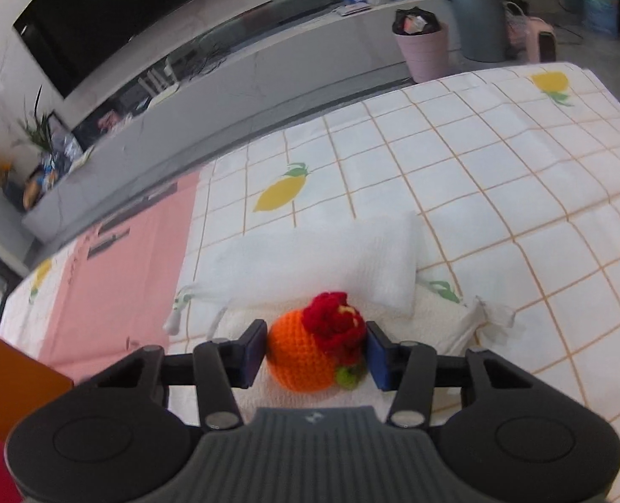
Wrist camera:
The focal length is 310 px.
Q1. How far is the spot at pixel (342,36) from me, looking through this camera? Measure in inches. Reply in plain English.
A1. The camera is separated from the spot at pixel (342,36) by 45.7 inches.

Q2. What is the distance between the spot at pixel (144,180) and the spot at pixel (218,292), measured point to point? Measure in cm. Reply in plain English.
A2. Straight-line distance, the spot at pixel (144,180) to the spot at pixel (218,292): 159.4 centimetres.

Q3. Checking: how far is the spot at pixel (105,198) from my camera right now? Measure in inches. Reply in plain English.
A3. The spot at pixel (105,198) is at a depth of 65.9 inches.

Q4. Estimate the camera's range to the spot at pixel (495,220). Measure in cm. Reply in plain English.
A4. Measured from the camera, the spot at pixel (495,220) is 18.6 centimetres away.

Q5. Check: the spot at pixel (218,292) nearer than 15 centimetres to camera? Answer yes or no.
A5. No.

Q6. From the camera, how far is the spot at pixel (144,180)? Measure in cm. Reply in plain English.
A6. The spot at pixel (144,180) is at a depth of 153.0 centimetres.

